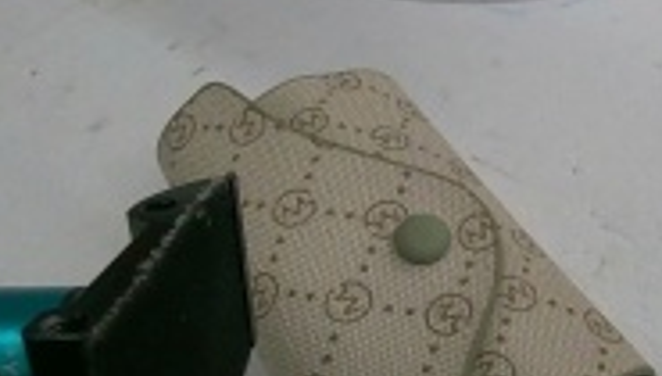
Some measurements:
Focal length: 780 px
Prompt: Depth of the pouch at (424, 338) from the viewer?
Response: Approximately 5 in

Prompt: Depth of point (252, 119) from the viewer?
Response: Approximately 6 in

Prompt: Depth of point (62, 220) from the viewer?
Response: Approximately 8 in

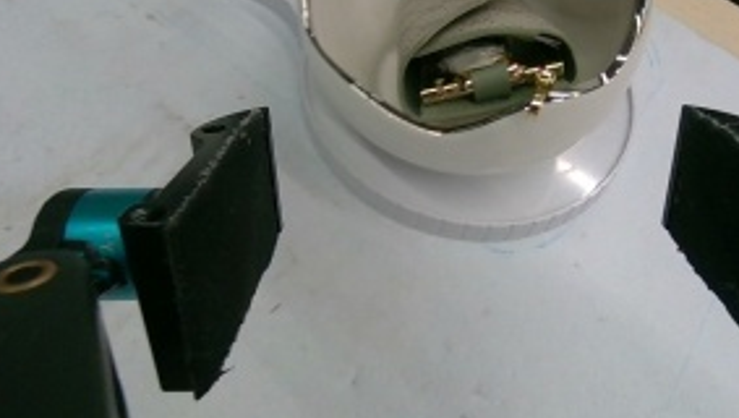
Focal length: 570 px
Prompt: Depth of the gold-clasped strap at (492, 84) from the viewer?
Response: Approximately 7 in

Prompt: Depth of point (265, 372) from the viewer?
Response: Approximately 9 in

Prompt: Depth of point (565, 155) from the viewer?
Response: Approximately 10 in

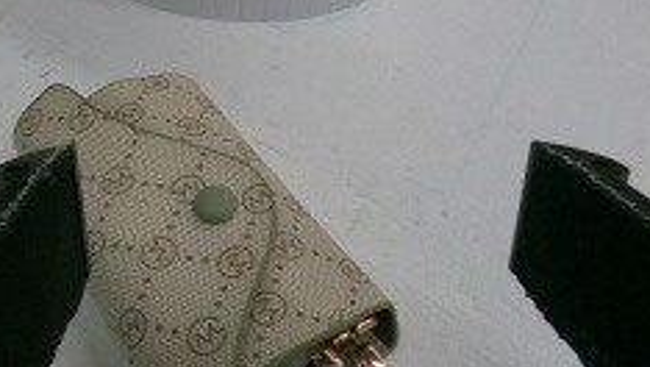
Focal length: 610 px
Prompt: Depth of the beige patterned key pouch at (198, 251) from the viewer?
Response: Approximately 5 in

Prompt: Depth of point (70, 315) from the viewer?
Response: Approximately 4 in

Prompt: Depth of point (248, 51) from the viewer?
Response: Approximately 9 in

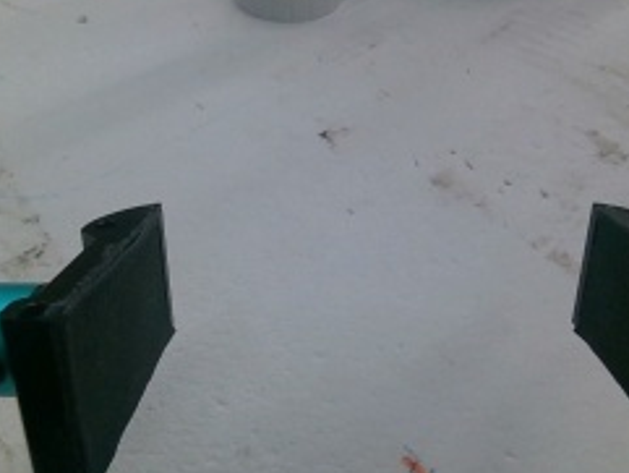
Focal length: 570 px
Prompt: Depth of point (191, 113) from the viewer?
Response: Approximately 10 in

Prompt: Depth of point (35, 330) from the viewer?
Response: Approximately 3 in

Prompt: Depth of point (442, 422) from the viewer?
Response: Approximately 6 in

